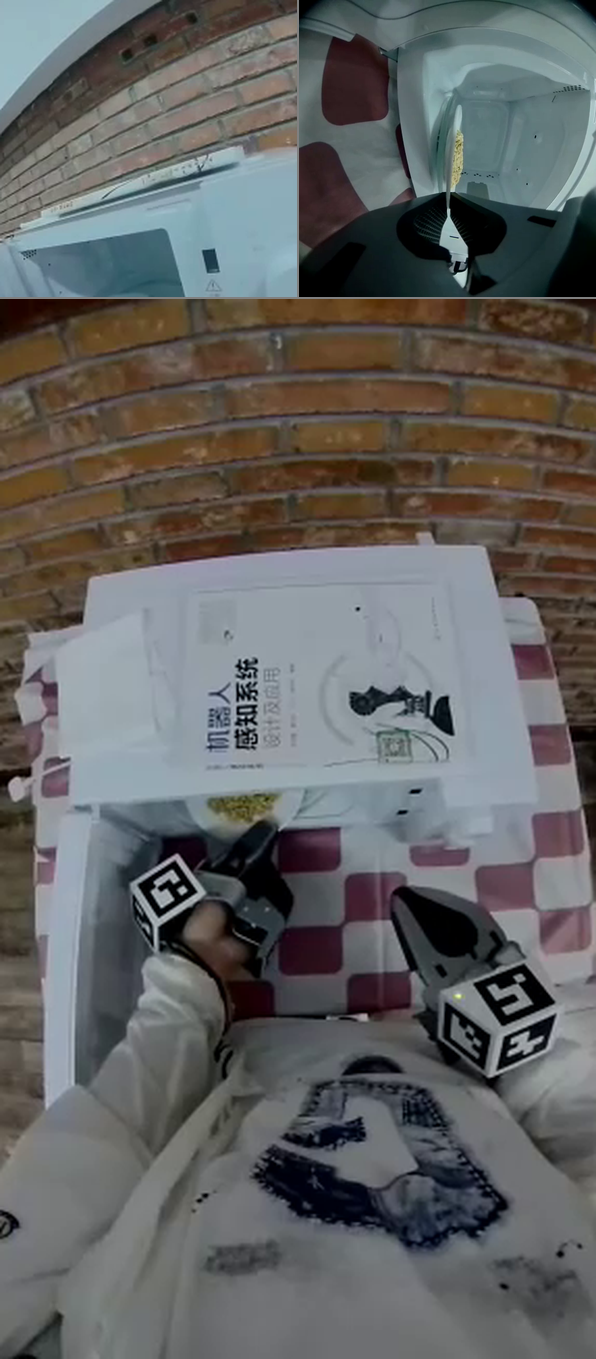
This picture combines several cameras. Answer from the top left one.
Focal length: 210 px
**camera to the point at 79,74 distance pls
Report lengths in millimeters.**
688 mm

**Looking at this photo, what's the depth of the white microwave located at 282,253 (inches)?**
4.2 in

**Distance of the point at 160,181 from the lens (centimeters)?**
18.6 cm

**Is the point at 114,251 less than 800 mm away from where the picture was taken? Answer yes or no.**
yes

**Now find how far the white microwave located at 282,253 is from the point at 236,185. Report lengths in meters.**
0.049 m

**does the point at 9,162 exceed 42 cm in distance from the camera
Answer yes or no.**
yes

